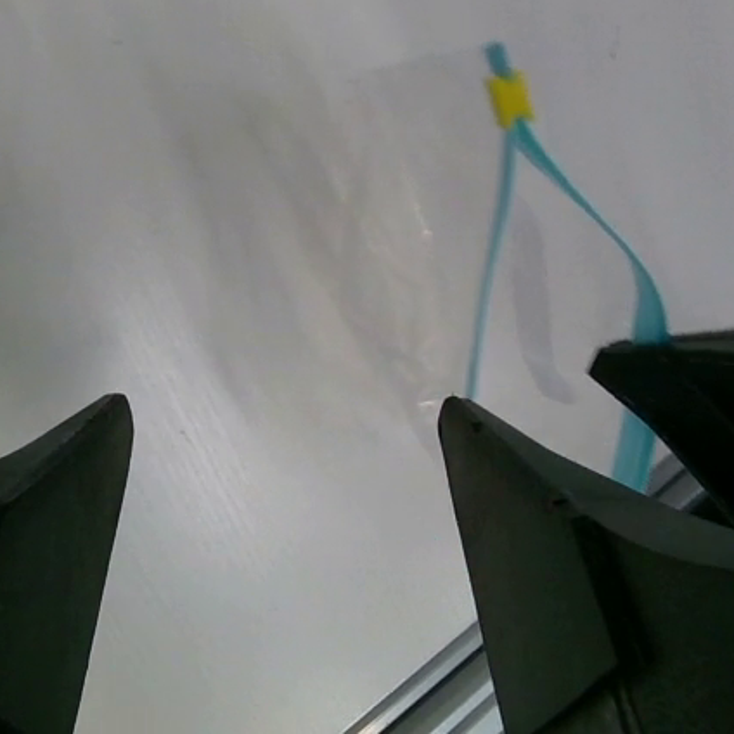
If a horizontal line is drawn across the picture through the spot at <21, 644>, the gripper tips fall above it.
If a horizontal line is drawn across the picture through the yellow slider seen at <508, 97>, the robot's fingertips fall below it.
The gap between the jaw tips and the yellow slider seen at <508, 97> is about 0.366 m.
